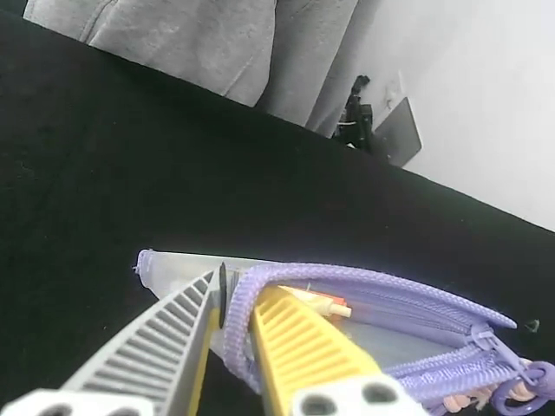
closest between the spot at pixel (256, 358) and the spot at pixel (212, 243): spot at pixel (256, 358)
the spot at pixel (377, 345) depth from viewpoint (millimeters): 141
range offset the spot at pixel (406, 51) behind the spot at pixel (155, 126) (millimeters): 1081
